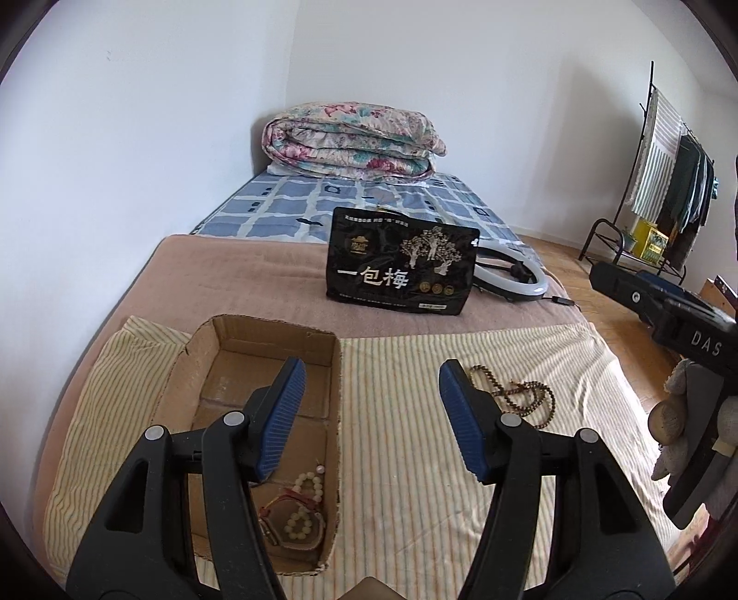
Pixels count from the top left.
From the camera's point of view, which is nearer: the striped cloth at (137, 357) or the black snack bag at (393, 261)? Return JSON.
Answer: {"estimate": "striped cloth"}
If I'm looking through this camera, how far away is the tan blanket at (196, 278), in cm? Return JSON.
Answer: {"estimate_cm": 45.2}
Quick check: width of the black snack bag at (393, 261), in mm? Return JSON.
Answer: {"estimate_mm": 148}
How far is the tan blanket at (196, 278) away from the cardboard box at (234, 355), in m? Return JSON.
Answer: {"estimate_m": 0.215}
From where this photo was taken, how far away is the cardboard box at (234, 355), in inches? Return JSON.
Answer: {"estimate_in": 13.1}
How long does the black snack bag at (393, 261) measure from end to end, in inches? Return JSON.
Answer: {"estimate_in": 9.1}
